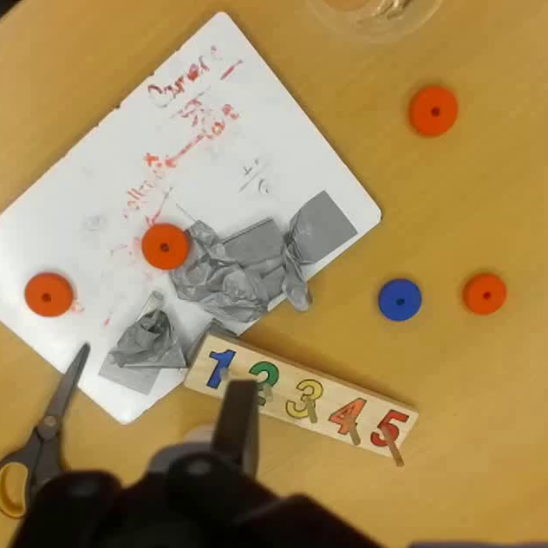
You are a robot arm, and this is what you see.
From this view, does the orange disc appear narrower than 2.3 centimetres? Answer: No
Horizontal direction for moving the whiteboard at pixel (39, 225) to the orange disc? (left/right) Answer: Right
